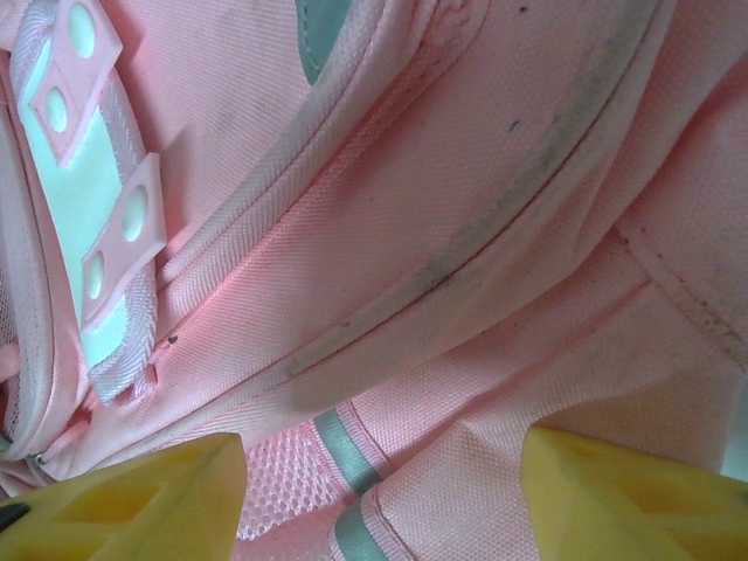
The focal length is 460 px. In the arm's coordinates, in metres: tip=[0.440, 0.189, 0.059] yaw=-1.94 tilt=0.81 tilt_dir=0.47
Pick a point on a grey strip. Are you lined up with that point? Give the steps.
Grey strip: at (352, 462)
Where the gripper would land if lowered vertically: (402, 447)
Gap right in the image ≈ -0.014 m
Gap up in the image ≈ -0.005 m
Image right, in the arm's axes = (cos(yaw), sin(yaw)) = (cos(-1.94), sin(-1.94)) = (-0.361, -0.933)
Image up, in the arm's axes = (-sin(yaw), cos(yaw)) = (0.933, -0.361)
Move = gap right · image right + gap up · image up = -0.014 · (-0.361, -0.933) + (-0.005) · (0.933, -0.361) = (0.000, 0.015) m
Goal = tip + move = (0.440, 0.189) + (0.000, 0.015) = (0.440, 0.204) m
Length of the move = √(0.000² + 0.015²) = 0.015 m
Lined up (within 0.02 m)? 0.015 < 0.02, so yes
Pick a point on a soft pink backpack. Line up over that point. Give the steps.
Soft pink backpack: at (372, 239)
Where the gripper would land if lowered vertically: (402, 447)
Gap right in the image ≈ 0.003 m
Gap up in the image ≈ 0.043 m
Image right, in the arm's axes = (cos(yaw), sin(yaw)) = (cos(-1.94), sin(-1.94)) = (-0.361, -0.933)
Image up, in the arm's axes = (-sin(yaw), cos(yaw)) = (0.933, -0.361)
Move = gap right · image right + gap up · image up = 0.003 · (-0.361, -0.933) + 0.043 · (0.933, -0.361) = (0.039, -0.018) m
Goal = tip + move = (0.440, 0.189) + (0.039, -0.018) = (0.479, 0.171) m
Length of the move = √(0.039² + (-0.018)²) = 0.043 m
Lined up before the move (within 0.02 m)? 0.043 ≥ 0.02, so no
